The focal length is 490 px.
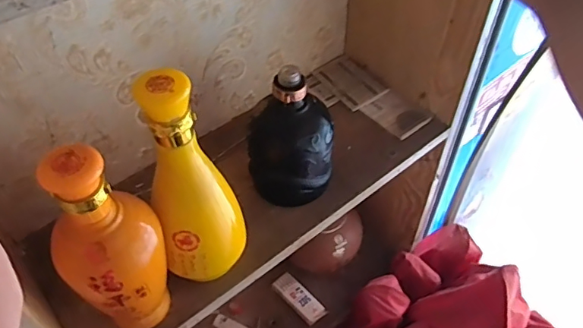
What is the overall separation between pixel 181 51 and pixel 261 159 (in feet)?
0.518

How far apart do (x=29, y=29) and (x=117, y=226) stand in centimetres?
20.5

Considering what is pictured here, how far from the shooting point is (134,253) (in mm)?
412

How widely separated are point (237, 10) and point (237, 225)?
0.869ft

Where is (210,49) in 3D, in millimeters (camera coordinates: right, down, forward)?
(-101, -142, 612)

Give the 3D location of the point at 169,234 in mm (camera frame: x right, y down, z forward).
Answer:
(-114, 66, 459)

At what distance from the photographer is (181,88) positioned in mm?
372

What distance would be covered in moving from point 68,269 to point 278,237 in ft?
0.804

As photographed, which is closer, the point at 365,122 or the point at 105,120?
the point at 105,120

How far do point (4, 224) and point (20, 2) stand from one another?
0.392 m

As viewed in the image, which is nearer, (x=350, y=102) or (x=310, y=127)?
(x=310, y=127)

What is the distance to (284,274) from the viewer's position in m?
0.933

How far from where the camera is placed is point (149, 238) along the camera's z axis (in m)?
0.424

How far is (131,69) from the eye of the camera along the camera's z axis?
21.48 inches

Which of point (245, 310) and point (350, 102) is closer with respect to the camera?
point (350, 102)

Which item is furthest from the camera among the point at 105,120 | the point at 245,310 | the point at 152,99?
the point at 245,310

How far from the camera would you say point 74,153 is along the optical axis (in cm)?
35.8

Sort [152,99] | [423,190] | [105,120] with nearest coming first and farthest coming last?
[152,99], [105,120], [423,190]

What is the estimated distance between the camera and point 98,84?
0.529 m

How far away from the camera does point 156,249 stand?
0.439 metres

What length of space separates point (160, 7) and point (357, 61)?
0.354 m

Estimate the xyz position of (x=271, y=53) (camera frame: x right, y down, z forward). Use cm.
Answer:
(-2.8, -15.3, 68.3)

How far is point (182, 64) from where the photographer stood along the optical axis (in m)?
0.592
